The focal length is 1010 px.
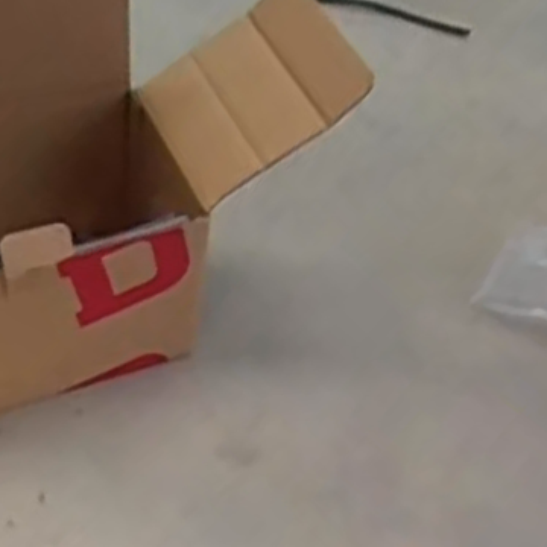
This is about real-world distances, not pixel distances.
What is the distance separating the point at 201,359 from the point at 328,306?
14.3cm

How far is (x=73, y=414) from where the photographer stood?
0.828 metres

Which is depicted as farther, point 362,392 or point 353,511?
point 362,392

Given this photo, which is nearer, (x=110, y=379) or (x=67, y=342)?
(x=67, y=342)

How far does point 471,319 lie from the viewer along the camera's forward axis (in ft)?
3.108

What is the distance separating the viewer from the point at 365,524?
78.4 cm

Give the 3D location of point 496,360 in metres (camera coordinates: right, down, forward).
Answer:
(0.195, 0.078, 0.909)

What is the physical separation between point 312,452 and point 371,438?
5.0 centimetres

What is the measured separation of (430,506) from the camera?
803mm

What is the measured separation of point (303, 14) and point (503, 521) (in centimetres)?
42.8

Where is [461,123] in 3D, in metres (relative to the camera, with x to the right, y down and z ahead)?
(0.206, -0.162, 1.183)

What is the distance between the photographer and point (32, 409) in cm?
83.3

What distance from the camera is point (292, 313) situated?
981mm

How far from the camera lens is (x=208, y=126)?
32.30 inches

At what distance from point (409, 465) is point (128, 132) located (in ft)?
1.209

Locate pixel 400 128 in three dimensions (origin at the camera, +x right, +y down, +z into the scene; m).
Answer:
(0.138, -0.157, 1.168)

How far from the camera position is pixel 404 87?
1.298m

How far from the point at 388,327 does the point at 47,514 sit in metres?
0.366

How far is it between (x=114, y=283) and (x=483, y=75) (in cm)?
64.0

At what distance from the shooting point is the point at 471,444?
2.761 ft
